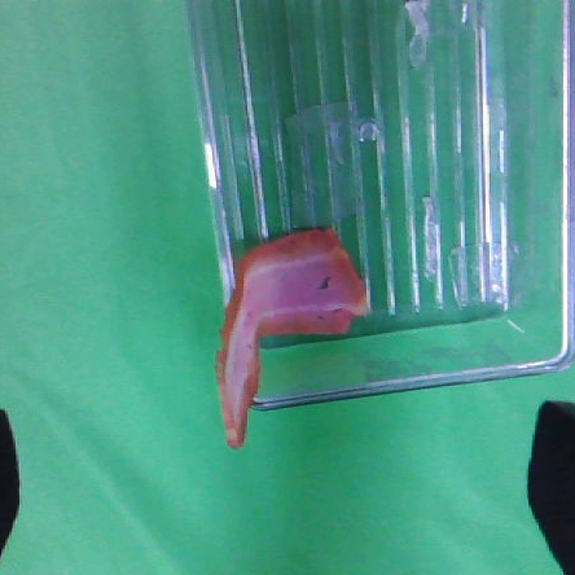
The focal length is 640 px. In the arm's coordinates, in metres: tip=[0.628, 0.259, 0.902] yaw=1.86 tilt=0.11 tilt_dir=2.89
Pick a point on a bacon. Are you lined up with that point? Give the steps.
Bacon: at (299, 285)
Going straight down, the gripper lands at: (247, 260)
Error right in the image ≈ 0.024 m
Error up in the image ≈ -0.014 m
Image right, in the arm's axes = (cos(yaw), sin(yaw)) = (cos(1.86), sin(1.86)) = (-0.285, 0.958)
Image up, in the arm's axes = (-sin(yaw), cos(yaw)) = (-0.958, -0.285)
Move = error right * image right + error up * image up = 0.024 * (-0.285, 0.958) + (-0.014) * (-0.958, -0.285) = (0.007, 0.027) m
Goal = tip + move = (0.628, 0.259) + (0.007, 0.027) = (0.635, 0.286) m
Length of the move = sqrt(0.007^2 + 0.027^2) = 0.028 m
Lined up (within 0.02 m)? 0.028 >= 0.02, so no
